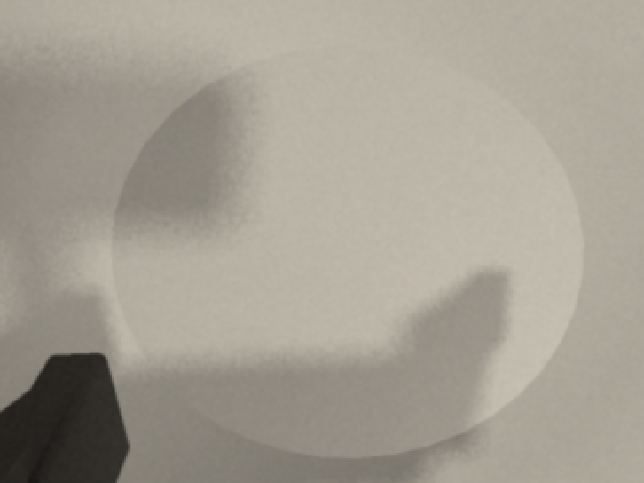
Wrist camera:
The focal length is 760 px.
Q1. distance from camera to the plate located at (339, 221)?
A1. 178 millimetres

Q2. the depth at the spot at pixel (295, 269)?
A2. 184 millimetres

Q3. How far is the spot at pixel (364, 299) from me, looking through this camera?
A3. 187 millimetres

